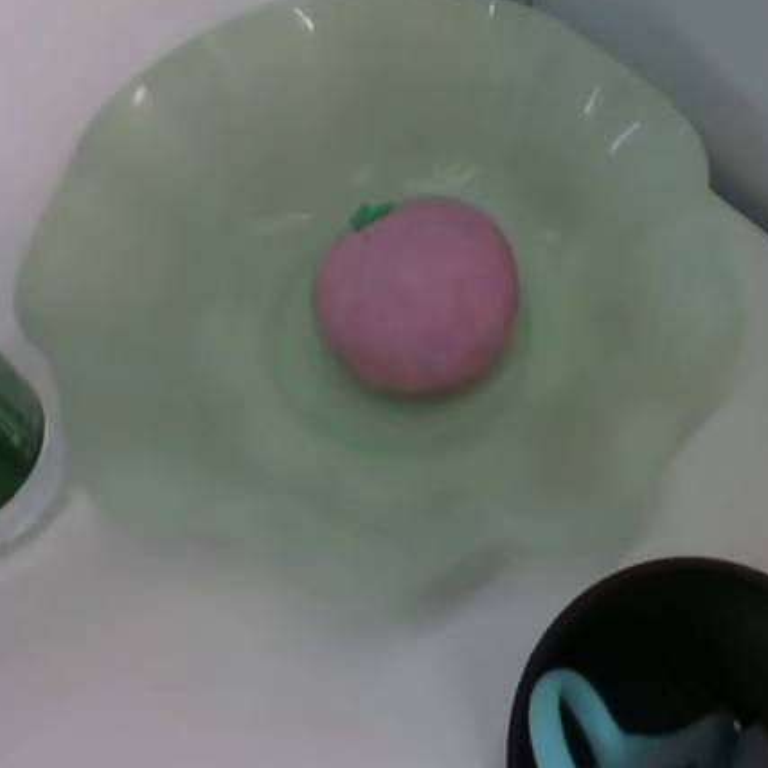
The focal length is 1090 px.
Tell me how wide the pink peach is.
~6.5 cm
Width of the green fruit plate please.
~22.4 cm
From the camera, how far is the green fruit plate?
~38.8 cm
